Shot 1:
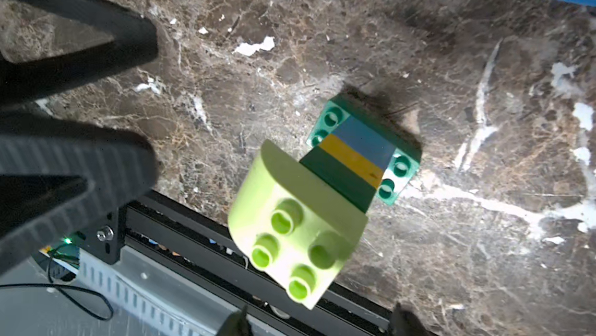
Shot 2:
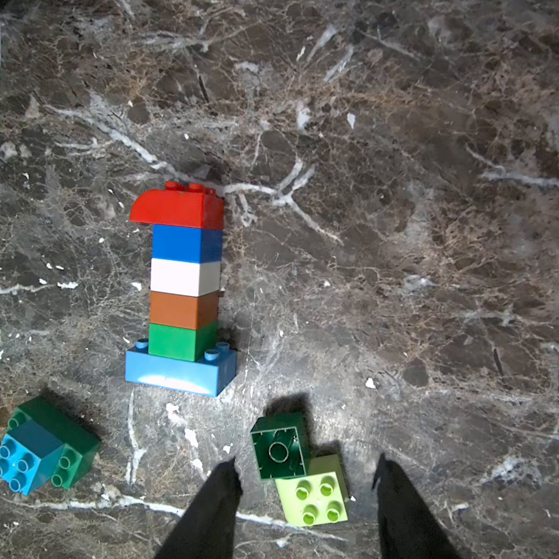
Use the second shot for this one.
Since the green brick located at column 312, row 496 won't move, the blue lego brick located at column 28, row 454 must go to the right in the image to meet it.
